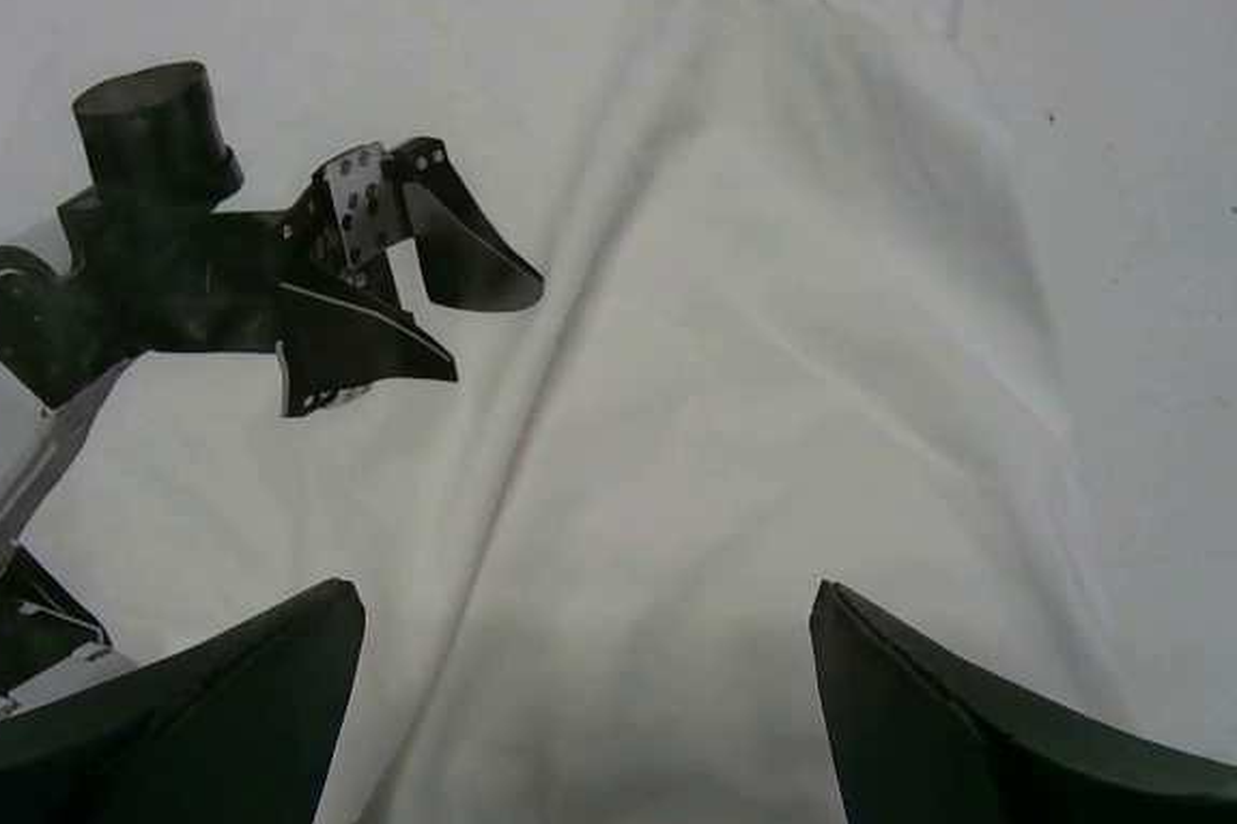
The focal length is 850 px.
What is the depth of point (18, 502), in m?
0.215
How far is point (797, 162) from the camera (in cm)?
20.7
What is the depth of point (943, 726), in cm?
9.2
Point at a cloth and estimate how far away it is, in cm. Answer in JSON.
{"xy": [779, 375], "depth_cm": 20.8}
